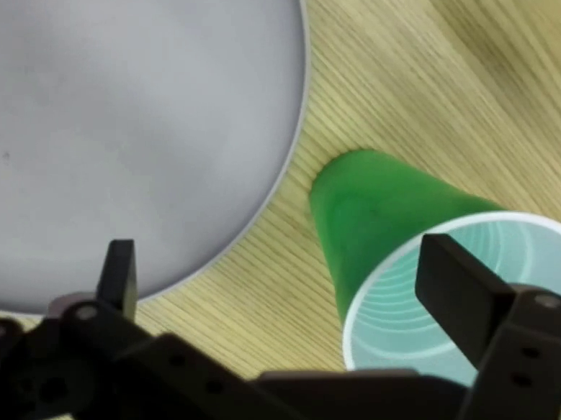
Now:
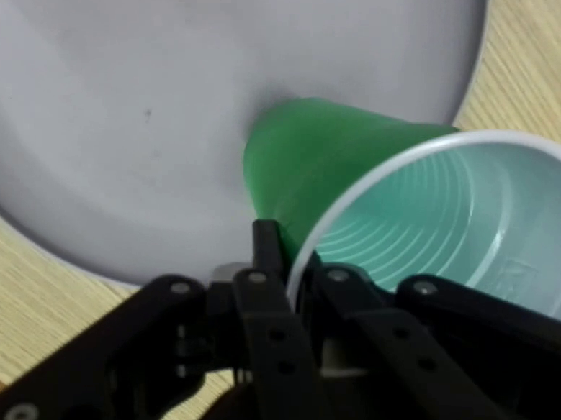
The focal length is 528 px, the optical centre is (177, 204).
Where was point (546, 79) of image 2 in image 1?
[390, 87]
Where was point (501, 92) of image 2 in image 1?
[347, 104]
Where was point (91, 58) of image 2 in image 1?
out of view
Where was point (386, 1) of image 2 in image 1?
[216, 31]
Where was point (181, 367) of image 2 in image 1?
on the gripper
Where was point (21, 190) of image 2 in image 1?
out of view
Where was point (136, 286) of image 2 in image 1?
[26, 312]
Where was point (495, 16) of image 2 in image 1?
[328, 33]
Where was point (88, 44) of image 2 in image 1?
out of view
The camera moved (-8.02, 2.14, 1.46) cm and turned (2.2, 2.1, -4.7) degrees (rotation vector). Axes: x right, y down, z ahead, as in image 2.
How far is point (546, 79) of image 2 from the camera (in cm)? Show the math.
Match in image 1: (390, 87)
Lens distortion: small
Corrected for the turn = (390, 87) rotated by (-2.2, -2.1, 4.7) degrees = (374, 126)
Parallax in x = 374 - 546 = -172 px
Pixels from centre = 374 - 177 = 197 px
Depth = (focal length * move right - pixels from centre * move ahead) / parallax = (528 * (-8.02) - 197 * 1.46) / (-172) = (-4234.56 - 287.62) / (-172) = -4522.18 / (-172) = 26.3 cm
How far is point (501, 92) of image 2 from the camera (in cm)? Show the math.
Match in image 1: (347, 104)
Lens distortion: small
Corrected for the turn = (347, 104) rotated by (-2.2, -2.1, 4.7) degrees = (332, 139)
Parallax in x = 332 - 501 = -169 px
Pixels from centre = 332 - 177 = 155 px
Depth = (focal length * move right - pixels from centre * move ahead) / parallax = (528 * (-8.02) - 155 * 1.46) / (-169) = (-4234.56 - 226.3) / (-169) = -4460.86 / (-169) = 26.4 cm
